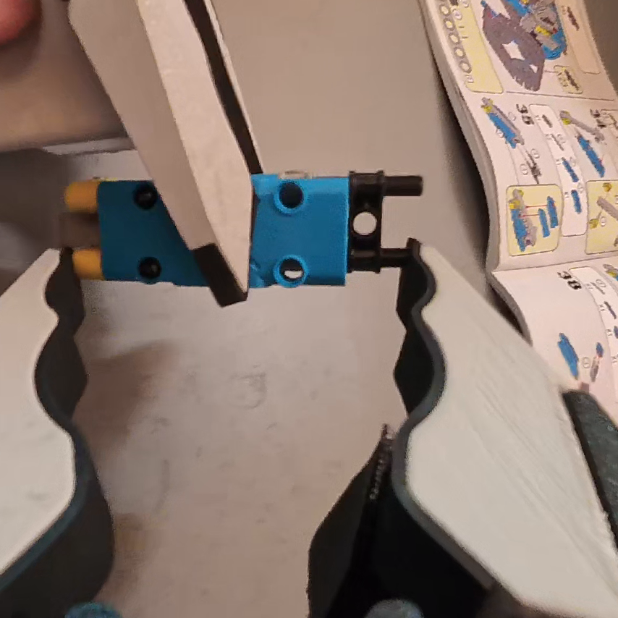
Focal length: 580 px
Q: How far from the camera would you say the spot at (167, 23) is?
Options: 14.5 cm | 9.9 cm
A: 9.9 cm
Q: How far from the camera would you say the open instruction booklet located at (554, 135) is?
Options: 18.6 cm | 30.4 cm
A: 30.4 cm
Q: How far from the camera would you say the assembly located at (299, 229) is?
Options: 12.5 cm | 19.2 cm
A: 12.5 cm
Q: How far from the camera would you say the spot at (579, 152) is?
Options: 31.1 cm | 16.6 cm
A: 31.1 cm
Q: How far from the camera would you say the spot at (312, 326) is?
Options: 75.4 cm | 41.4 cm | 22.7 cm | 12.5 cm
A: 22.7 cm
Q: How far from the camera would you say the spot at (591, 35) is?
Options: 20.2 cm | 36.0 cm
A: 36.0 cm
